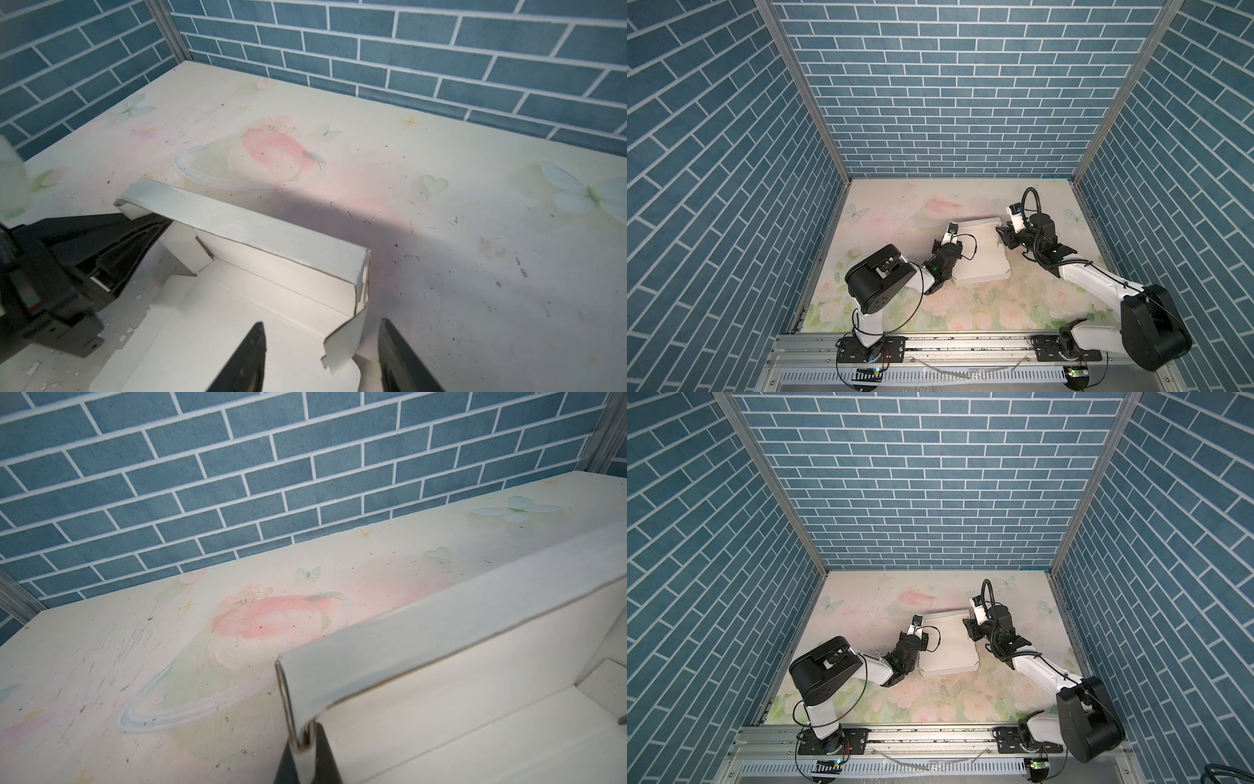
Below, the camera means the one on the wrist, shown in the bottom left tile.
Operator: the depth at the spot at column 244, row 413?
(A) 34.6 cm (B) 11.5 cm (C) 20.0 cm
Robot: (A) 34.6 cm
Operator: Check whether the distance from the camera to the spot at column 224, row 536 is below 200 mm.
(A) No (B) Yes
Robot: (A) No
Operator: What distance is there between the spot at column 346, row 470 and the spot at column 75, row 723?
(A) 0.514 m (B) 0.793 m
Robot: (A) 0.514 m
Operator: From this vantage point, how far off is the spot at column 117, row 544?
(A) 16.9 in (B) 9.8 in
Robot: (A) 16.9 in
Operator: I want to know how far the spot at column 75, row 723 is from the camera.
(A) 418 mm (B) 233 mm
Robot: (B) 233 mm
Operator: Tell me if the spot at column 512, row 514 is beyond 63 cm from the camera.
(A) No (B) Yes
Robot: (A) No
